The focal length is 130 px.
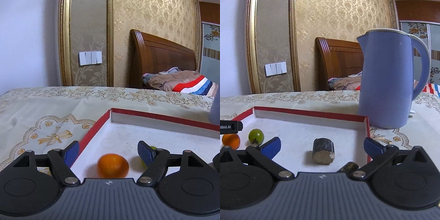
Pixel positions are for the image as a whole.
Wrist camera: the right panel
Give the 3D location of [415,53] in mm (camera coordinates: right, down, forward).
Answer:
(2247, -1445, 2460)

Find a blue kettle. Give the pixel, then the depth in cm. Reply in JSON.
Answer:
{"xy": [386, 81], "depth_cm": 25.5}

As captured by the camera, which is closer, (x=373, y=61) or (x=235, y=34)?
(x=373, y=61)

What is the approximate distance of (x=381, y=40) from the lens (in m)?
0.23

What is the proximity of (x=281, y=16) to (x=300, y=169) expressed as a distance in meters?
1.07

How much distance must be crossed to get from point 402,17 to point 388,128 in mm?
3620

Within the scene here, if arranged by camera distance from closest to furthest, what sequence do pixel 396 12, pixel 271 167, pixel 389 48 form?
pixel 271 167, pixel 389 48, pixel 396 12

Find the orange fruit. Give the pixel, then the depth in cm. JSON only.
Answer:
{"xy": [231, 141], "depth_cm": 19.0}

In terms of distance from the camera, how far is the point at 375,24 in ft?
5.43

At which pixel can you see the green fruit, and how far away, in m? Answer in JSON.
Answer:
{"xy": [256, 136], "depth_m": 0.214}

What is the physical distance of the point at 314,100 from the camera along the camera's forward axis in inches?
18.01

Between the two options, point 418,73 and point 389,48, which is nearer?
point 389,48

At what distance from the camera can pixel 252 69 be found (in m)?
0.74

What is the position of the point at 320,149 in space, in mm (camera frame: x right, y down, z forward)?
(-13, 58, 177)

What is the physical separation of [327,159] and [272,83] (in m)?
0.88

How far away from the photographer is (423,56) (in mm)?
246

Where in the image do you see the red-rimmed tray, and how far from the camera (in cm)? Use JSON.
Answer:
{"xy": [308, 112], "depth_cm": 29.6}

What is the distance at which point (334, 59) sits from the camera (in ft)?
3.78

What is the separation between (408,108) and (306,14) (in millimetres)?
1174

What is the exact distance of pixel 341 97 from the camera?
48.0cm

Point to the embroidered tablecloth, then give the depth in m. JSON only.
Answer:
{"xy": [427, 135], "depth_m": 0.234}

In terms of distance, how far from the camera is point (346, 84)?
98.8 cm
